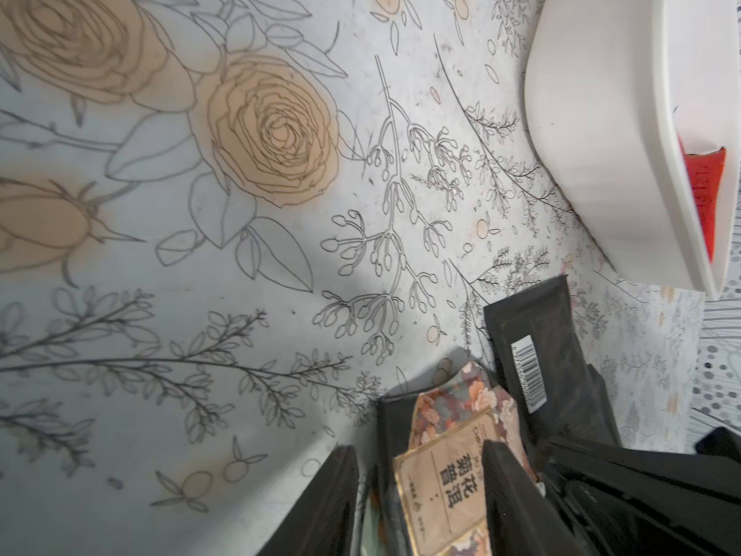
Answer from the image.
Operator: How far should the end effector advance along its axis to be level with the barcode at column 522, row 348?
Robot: ~7.2 centimeters
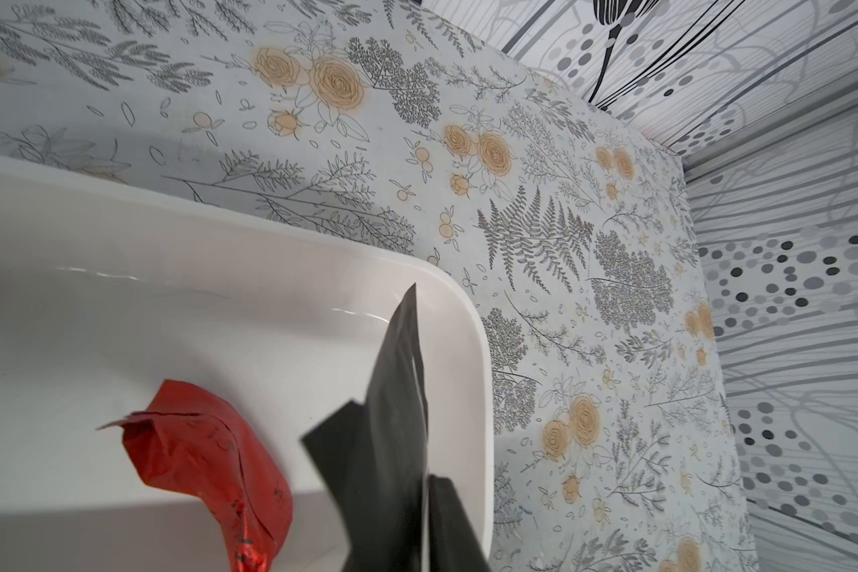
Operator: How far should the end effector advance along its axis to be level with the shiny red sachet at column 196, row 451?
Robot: ~2.5 centimeters
